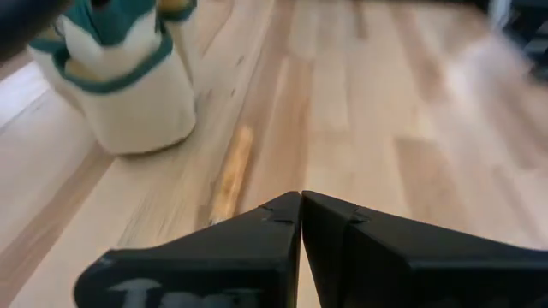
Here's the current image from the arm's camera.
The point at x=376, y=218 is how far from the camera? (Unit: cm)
Close to 6.7 cm.
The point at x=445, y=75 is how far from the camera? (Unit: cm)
Close to 37.4 cm.
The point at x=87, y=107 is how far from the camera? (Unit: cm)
Close to 21.4 cm.
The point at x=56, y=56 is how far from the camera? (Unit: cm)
Close to 18.4 cm.
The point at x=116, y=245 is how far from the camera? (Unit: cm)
Close to 19.8 cm.
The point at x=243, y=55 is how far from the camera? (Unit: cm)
Close to 39.3 cm.
